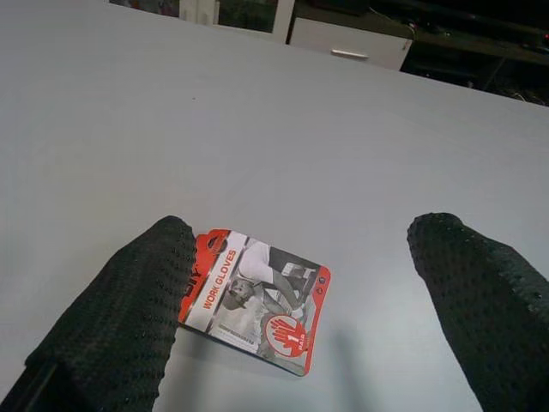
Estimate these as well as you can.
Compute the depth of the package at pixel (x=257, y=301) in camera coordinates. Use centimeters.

Approximately 21.4 centimeters.

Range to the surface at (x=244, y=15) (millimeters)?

Depth: 1059 millimeters.

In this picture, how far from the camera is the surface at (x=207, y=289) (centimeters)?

Depth: 21.3 centimeters.

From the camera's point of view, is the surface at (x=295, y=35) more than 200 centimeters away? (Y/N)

N

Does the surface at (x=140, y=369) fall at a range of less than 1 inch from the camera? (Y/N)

N

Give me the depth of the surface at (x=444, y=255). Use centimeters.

Estimated at 8.6 centimeters.

